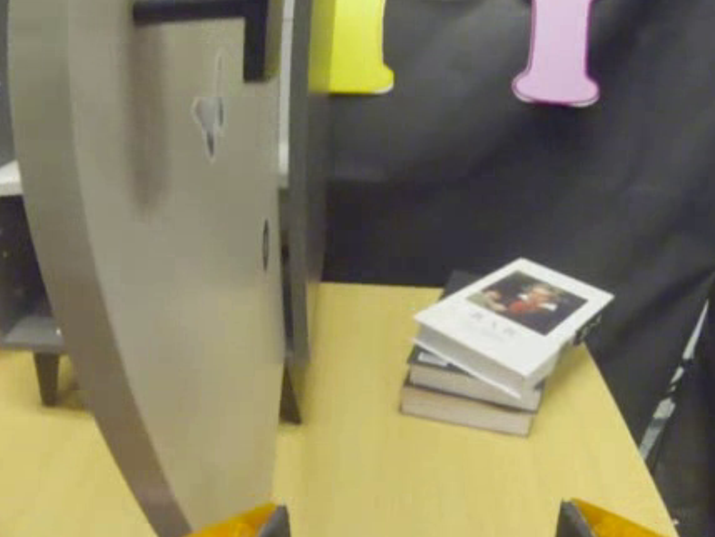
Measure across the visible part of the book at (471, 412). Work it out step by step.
Real size ≈ 15.5 cm
Opposite edges: (402, 398), (531, 424)
Size in pixels = √((531 - 402)² + (424 - 398)²) = 132 px
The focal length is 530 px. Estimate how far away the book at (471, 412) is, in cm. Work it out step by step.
Depth = focal length · real size / size in pixels = 530 · 15.5 / 132 = 62.2 cm
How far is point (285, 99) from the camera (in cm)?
39.6
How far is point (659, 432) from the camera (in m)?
1.17
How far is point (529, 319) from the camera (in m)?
0.63
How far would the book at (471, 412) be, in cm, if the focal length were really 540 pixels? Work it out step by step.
Depth = focal length · real size / size in pixels = 540 · 15.5 / 132 = 63.4 cm
